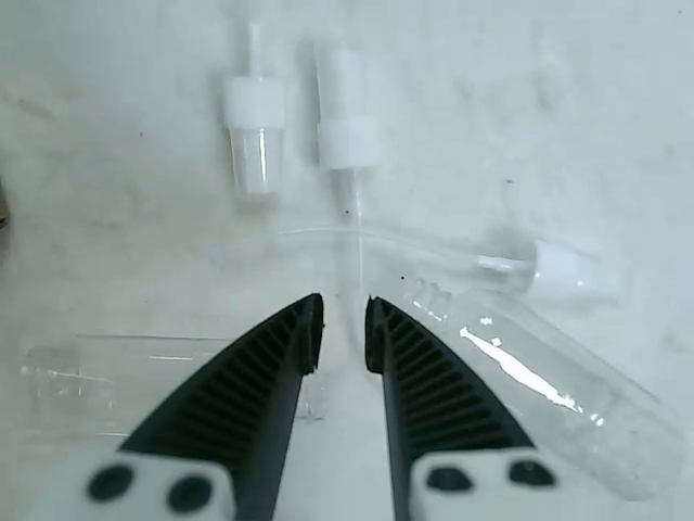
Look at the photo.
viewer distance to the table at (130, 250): 8 in
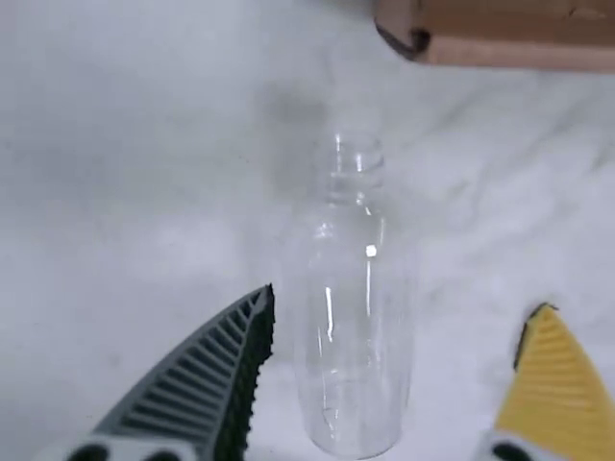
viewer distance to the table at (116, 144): 5 in
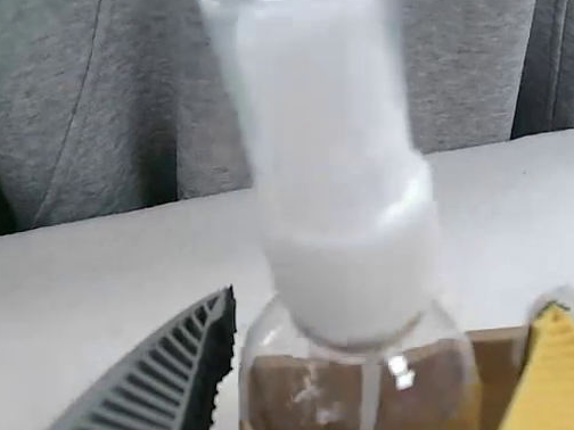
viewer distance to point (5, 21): 9 in
